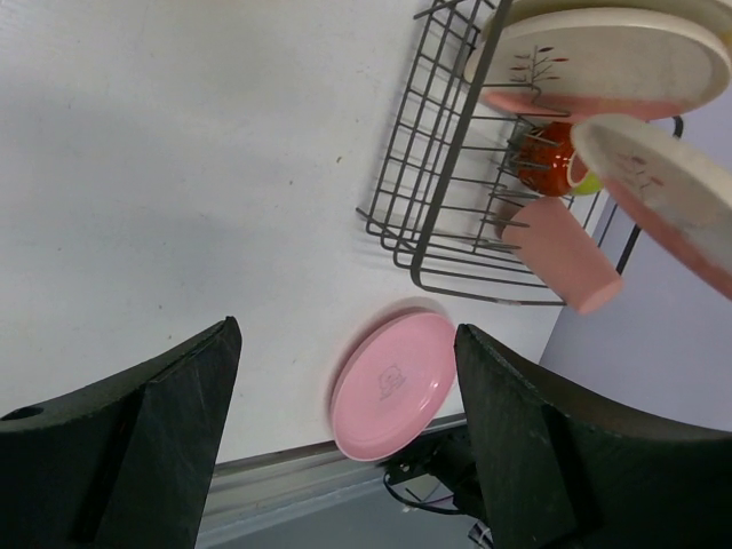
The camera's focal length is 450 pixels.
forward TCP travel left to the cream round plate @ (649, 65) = 27 cm
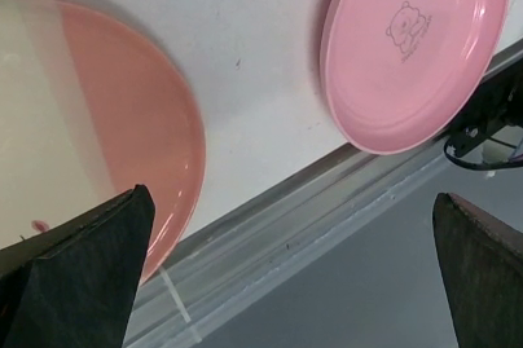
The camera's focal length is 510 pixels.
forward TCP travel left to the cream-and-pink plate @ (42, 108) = 9 cm
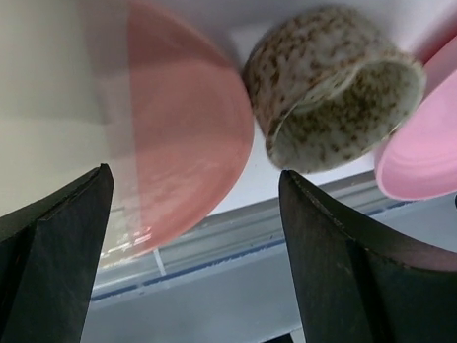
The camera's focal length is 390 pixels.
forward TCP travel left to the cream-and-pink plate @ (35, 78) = 2 cm
